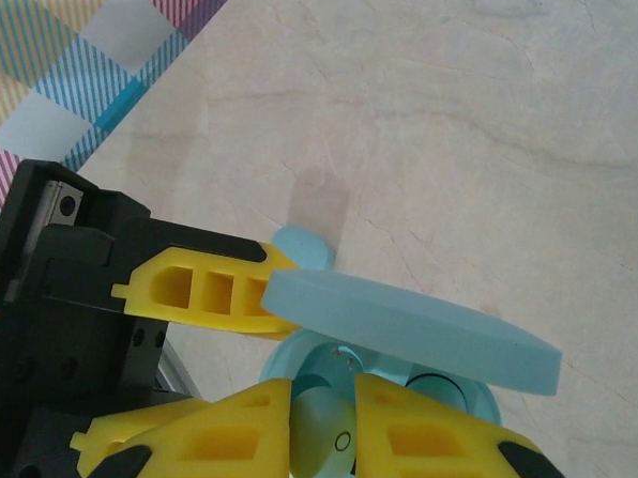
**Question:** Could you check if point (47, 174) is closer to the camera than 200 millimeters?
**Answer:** Yes.

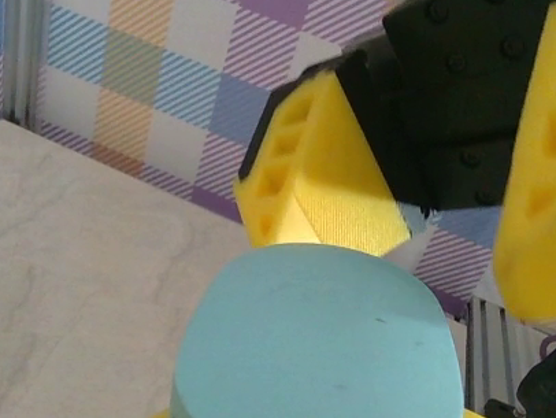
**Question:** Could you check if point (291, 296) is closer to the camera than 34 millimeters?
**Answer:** No.

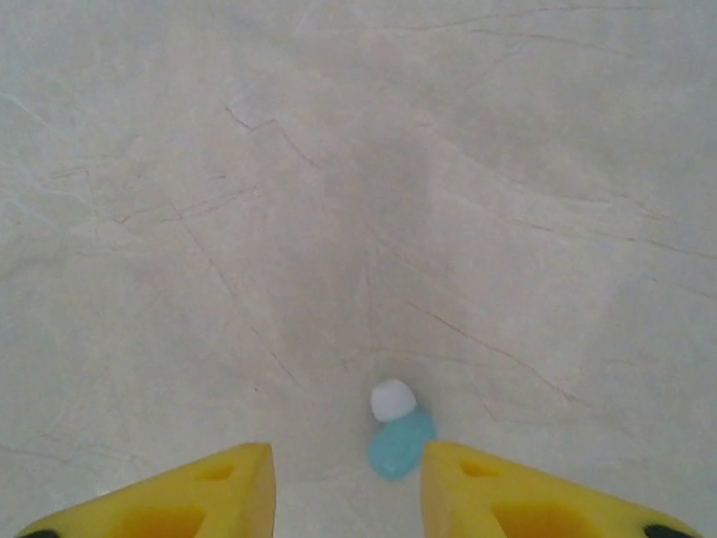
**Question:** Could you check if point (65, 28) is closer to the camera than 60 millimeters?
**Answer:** No.

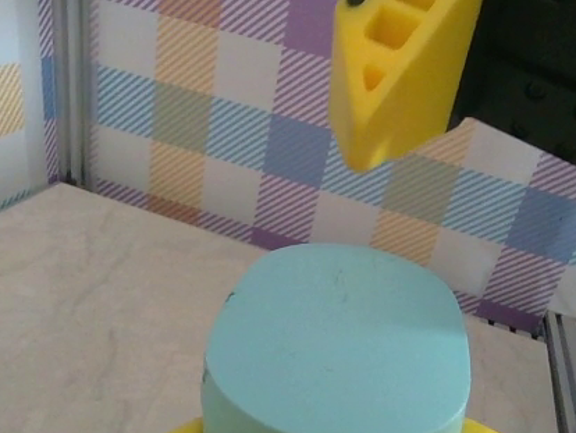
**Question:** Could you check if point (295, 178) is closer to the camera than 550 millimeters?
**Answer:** No.

